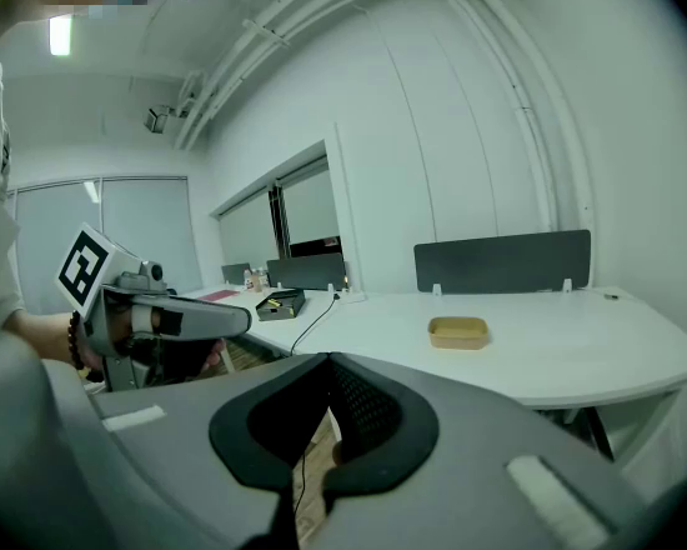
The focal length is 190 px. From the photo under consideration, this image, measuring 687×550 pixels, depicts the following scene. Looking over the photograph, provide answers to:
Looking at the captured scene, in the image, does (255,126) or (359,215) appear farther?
(255,126)

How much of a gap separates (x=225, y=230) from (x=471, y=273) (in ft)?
8.99

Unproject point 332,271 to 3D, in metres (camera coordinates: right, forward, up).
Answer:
(-0.066, 1.176, 0.019)

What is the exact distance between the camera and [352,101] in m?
0.91

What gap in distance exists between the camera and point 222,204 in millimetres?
1932

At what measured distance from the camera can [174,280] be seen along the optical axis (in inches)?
74.20

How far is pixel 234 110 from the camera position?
60.22 inches

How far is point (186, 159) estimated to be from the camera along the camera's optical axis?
6.154ft

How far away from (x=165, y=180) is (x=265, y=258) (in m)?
1.86

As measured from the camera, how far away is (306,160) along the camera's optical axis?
1324mm

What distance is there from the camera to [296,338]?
689mm

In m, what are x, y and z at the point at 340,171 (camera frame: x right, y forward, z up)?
(-0.013, 1.067, 0.636)

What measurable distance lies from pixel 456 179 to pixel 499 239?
0.35 m

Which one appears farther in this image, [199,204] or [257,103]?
[199,204]

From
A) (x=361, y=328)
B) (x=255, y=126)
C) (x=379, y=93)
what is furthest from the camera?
(x=255, y=126)

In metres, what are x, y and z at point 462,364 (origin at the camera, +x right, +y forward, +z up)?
(0.302, 0.419, -0.228)

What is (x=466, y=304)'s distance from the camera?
712 millimetres

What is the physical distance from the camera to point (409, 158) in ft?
2.84

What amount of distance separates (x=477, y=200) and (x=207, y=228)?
9.690 feet

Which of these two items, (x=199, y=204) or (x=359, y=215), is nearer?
(x=359, y=215)

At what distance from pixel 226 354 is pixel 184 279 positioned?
1382 millimetres

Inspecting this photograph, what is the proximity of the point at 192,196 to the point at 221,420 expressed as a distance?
3.05 metres

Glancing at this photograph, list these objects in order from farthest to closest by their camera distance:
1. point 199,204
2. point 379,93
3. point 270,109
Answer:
point 199,204, point 270,109, point 379,93
